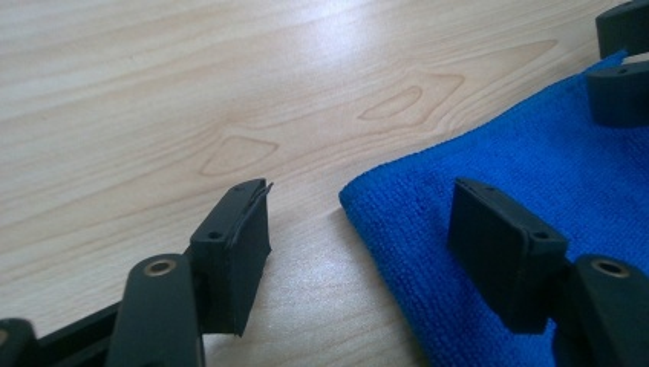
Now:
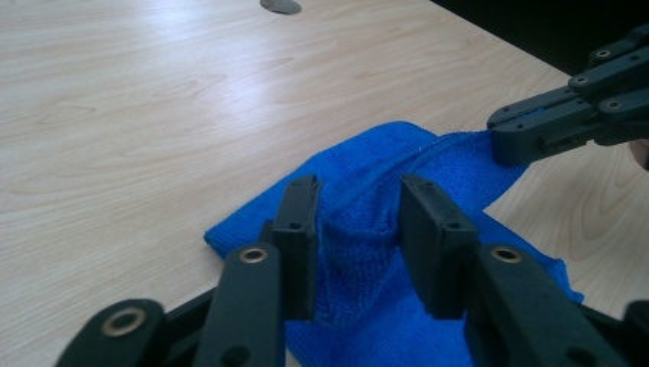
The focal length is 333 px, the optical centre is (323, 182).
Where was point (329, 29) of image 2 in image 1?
out of view
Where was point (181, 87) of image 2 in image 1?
[399, 102]
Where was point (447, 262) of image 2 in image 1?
on the gripper
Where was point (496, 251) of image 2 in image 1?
on the gripper
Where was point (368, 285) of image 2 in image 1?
moved
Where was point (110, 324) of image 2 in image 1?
on the gripper
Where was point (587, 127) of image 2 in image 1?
moved
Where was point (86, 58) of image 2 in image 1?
[250, 35]
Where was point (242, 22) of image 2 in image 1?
out of view
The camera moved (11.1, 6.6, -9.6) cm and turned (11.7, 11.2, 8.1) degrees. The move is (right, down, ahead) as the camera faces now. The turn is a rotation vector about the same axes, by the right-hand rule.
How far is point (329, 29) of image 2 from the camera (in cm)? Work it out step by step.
Same point in image 1: out of view, so can't triangulate
Estimated depth ≈ 37.2 cm
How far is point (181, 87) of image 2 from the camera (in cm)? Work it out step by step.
Same point in image 1: (399, 102)
Lens distortion: small
With the camera's turn undone = (399, 102) rotated by (-11.7, -11.2, -8.1) degrees = (325, 168)
Shift in x = 325 − 181 = 144 px
Pixels from centre = 325 − 323 = 2 px
Depth = (focal length × move right − pixels from centre × move ahead) / shift = (333 × 11.1 − 2 × (-9.6)) / 144 = (3696.3 − (-19.2)) / 144 = 3715.5 / 144 = 25.8 cm
